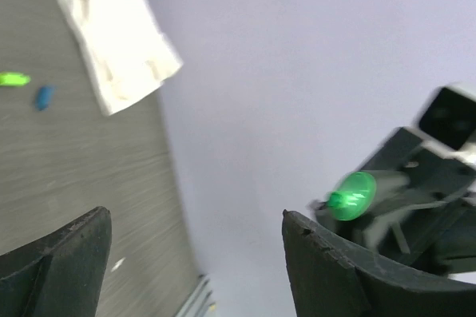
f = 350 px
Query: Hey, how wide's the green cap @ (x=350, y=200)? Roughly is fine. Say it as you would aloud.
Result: Eighteen millimetres
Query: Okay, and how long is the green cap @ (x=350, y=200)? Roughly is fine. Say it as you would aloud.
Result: Twenty-nine millimetres
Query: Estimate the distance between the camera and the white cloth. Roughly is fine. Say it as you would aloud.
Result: Six hundred twenty millimetres
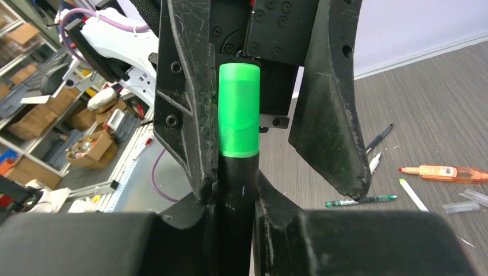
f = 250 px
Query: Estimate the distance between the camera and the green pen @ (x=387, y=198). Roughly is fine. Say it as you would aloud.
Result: Four hundred twenty-six millimetres
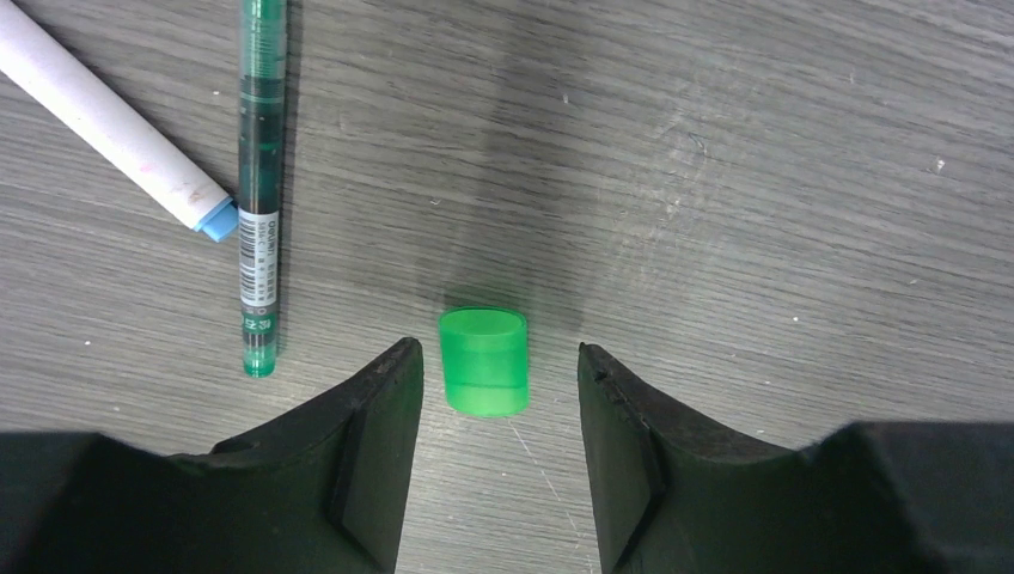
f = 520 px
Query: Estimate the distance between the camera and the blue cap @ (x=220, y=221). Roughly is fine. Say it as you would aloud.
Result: One hundred thirty-four millimetres
